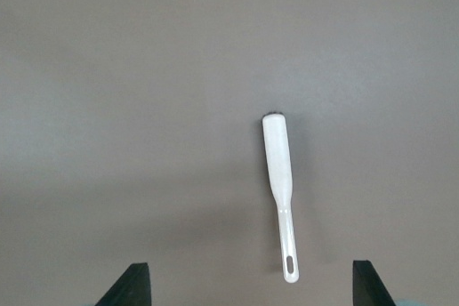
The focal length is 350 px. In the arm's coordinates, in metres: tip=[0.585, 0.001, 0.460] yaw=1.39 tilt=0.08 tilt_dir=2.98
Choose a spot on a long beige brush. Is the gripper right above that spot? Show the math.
Long beige brush: pixel (279, 186)
Where the gripper would land: (266, 165)
Gap right in the picture ≈ 0.022 m
Gap up in the picture ≈ -0.032 m
Picture right, in the arm's axes = (cos(yaw), sin(yaw)) = (cos(1.39), sin(1.39)) = (0.180, 0.984)
Picture up, in the arm's axes = (-sin(yaw), cos(yaw)) = (-0.984, 0.180)
Move = gap right × picture right + gap up × picture up = 0.022 × (0.180, 0.984) + (-0.032) × (-0.984, 0.180) = (0.035, 0.016) m
Goal = tip + move = (0.585, 0.001) + (0.035, 0.016) = (0.620, 0.017) m
Distance to move = √(0.035² + 0.016²) = 0.038 m
Lined up (within 0.02 m)? 0.038 ≥ 0.02, so no
